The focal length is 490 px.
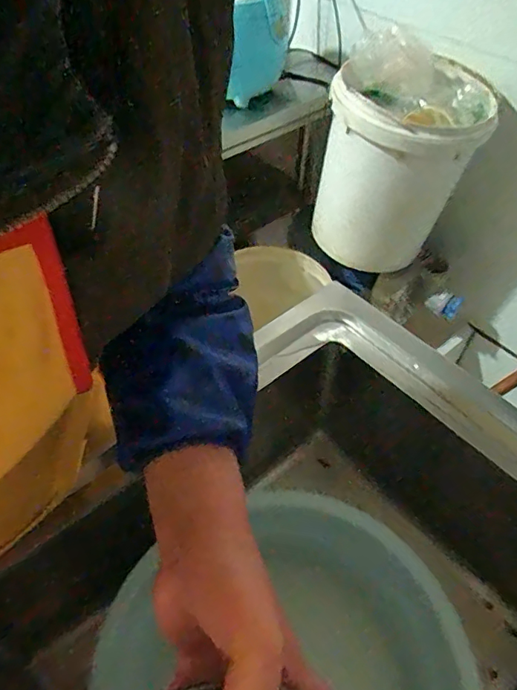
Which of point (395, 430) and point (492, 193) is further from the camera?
point (492, 193)

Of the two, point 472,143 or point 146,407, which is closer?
point 146,407

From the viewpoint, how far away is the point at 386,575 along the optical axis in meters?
0.542

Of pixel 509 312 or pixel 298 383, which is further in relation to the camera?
pixel 509 312

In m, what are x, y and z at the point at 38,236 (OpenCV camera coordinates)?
(-0.084, -0.042, 0.188)

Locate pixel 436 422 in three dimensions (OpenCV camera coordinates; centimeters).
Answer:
(20.5, 8.9, 56.2)

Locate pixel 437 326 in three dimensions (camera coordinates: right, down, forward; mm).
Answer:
(413, -42, 1132)

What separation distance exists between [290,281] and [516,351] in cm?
57.4

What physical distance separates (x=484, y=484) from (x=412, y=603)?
14.9 cm

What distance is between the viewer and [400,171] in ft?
2.810

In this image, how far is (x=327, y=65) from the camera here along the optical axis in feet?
3.796

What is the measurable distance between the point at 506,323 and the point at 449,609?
0.872 meters

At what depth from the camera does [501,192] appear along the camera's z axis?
42.69 inches

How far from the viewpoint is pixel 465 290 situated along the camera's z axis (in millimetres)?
1321

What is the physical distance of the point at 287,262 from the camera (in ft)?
3.847

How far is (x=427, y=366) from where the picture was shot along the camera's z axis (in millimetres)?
586

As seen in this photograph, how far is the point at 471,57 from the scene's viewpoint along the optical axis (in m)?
1.072

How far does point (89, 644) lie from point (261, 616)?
0.359m

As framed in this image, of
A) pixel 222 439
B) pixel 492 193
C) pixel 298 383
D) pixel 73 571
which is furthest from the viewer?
pixel 492 193

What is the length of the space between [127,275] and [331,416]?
386 millimetres

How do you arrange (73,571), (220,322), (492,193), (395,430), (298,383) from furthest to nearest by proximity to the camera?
(492,193) > (298,383) > (395,430) > (73,571) > (220,322)

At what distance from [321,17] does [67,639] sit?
127.1cm

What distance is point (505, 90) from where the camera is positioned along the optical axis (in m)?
0.993
